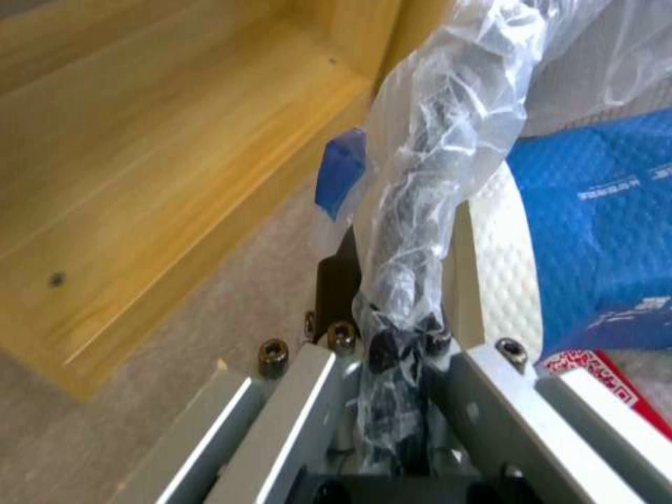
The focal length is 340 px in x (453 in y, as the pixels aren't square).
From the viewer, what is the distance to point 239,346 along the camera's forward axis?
475mm

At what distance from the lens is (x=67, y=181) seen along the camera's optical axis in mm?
406

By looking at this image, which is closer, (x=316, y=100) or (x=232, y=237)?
(x=232, y=237)

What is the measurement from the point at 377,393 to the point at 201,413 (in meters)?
0.049

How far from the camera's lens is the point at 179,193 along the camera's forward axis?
0.438 m

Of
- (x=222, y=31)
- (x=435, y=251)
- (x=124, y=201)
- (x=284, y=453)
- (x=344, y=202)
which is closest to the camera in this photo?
(x=284, y=453)

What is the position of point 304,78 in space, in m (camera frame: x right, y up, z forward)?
(-0.053, 0.230, 0.601)

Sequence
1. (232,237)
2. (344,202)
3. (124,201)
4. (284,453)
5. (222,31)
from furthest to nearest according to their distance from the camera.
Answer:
(222,31)
(232,237)
(124,201)
(344,202)
(284,453)

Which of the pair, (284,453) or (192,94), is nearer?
(284,453)

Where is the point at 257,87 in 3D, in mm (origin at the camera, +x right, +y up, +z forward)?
(-125, 201, 555)

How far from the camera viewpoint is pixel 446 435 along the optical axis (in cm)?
10.0

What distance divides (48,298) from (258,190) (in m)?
0.257

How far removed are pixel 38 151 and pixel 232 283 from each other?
261 millimetres

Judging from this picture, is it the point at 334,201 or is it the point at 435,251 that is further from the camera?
the point at 334,201

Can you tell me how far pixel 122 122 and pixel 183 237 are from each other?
0.158 metres

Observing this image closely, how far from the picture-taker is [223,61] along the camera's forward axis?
0.550 meters

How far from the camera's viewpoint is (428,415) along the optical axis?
103mm

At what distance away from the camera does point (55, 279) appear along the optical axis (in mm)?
363

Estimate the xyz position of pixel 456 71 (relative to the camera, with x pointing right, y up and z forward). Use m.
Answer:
(0.040, 0.045, 0.112)

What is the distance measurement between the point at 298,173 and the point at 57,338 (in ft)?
1.205

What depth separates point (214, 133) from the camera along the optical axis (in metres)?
0.491

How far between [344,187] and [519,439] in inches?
3.95

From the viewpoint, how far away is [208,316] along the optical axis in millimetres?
479
